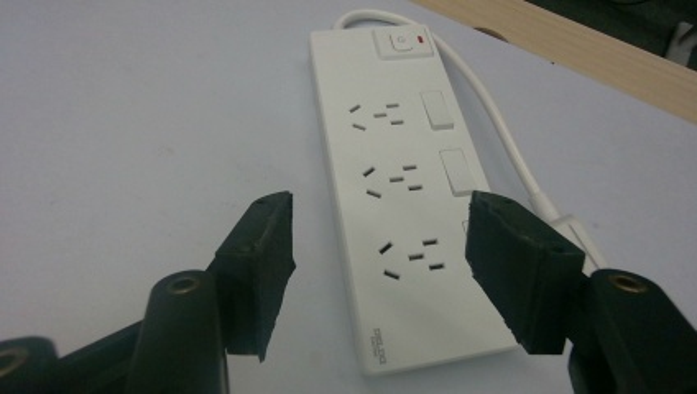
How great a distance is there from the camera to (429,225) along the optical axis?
0.184m

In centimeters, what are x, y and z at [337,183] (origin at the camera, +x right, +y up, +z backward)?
(-0.5, 0.7, -19.3)

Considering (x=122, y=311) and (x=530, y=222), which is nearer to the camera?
(x=530, y=222)

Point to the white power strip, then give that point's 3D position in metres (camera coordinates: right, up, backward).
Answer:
(403,204), at (0.029, -0.004, -0.188)

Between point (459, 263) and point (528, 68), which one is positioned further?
point (528, 68)

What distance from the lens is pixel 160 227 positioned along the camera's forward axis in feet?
0.661

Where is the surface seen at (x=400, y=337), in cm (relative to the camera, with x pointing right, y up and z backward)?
(2.4, -6.4, -16.1)

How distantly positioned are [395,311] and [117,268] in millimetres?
148

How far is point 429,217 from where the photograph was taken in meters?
0.186

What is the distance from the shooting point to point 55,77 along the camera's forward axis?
0.795 ft

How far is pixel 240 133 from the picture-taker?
0.232 metres

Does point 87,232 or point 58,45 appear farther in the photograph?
point 58,45

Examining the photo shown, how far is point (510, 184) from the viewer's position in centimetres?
22.5

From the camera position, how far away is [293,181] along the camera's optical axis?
0.720 ft

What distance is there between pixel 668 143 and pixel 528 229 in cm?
25.2

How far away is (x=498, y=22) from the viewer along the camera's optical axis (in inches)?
12.62

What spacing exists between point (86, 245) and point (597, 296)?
22.9cm

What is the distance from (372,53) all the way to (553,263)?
0.646 feet
